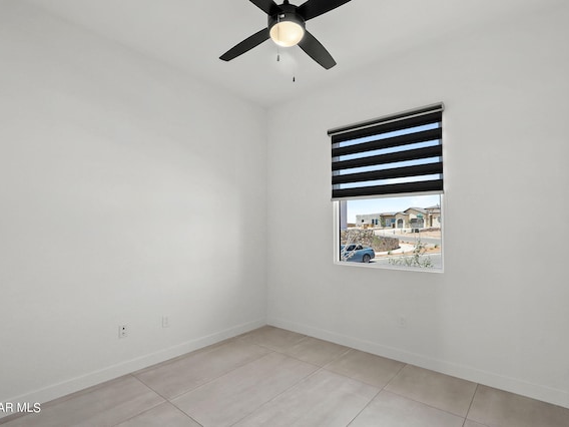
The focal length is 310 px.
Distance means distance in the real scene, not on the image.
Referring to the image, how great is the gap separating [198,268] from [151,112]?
5.37 ft

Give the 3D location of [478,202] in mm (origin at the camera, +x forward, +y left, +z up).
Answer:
(2542, -1611, 88)

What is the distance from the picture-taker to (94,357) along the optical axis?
8.44 feet

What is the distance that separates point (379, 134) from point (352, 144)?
1.05ft

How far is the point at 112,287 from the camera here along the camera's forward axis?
8.89ft

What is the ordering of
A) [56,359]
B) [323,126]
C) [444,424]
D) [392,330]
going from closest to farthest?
[444,424], [56,359], [392,330], [323,126]

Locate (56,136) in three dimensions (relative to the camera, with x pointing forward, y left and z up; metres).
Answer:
(2.44, 1.76, 0.59)

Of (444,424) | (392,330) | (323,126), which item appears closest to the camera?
(444,424)

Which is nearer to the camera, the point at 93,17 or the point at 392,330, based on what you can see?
the point at 93,17

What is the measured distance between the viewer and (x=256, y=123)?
13.5 feet

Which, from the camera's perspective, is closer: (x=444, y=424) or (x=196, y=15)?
(x=444, y=424)

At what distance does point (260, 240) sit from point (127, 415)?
2.34 meters

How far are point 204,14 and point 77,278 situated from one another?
2302 mm

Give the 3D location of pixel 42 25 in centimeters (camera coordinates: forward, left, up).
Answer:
(240, 184, 143)

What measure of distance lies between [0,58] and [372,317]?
12.1 feet

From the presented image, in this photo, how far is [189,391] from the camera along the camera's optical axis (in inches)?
96.2

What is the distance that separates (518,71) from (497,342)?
6.99ft

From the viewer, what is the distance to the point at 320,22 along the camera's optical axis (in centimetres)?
247

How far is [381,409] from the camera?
7.13 feet

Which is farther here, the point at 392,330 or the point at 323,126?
the point at 323,126

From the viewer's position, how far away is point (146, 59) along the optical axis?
3.01m

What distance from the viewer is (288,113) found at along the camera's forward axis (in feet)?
13.1

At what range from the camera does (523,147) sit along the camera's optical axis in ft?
7.69
